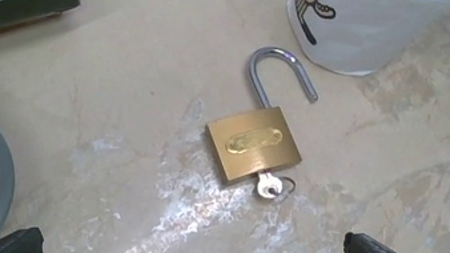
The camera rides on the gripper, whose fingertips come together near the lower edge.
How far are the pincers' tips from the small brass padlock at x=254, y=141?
About 26.8 centimeters from the small brass padlock at x=254, y=141.
